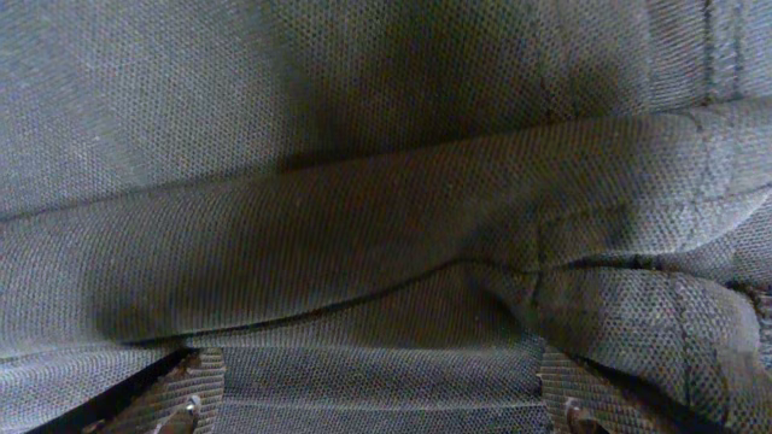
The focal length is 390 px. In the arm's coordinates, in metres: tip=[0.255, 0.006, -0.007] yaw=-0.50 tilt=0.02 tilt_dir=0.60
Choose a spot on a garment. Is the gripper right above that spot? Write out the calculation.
Garment: at (387, 194)
Spot straight below the gripper: (381, 353)
Gap right in the picture ≈ 0.001 m
Gap up in the picture ≈ 0.040 m
Picture right, in the arm's axes = (cos(yaw), sin(yaw)) = (cos(-0.50), sin(-0.50)) = (0.878, -0.479)
Picture up, in the arm's axes = (-sin(yaw), cos(yaw)) = (0.479, 0.878)
Move = gap right * picture right + gap up * picture up = 0.001 * (0.878, -0.479) + 0.040 * (0.479, 0.878) = (0.020, 0.035) m
New position = tip + move = (0.255, 0.006) + (0.020, 0.035) = (0.275, 0.041) m
Distance to move = sqrt(0.020^2 + 0.035^2) = 0.040 m
Lined up (within 0.02 m)? 0.040 >= 0.02, so no
